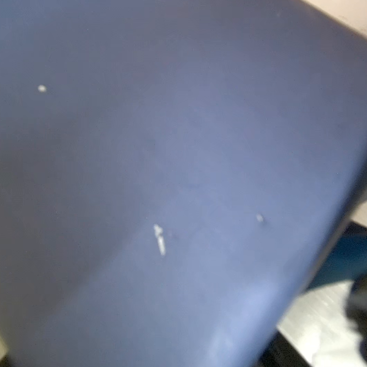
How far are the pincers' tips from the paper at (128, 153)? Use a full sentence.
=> From the fingertips, the distance to the paper at (128, 153) comes to 0.068 m.
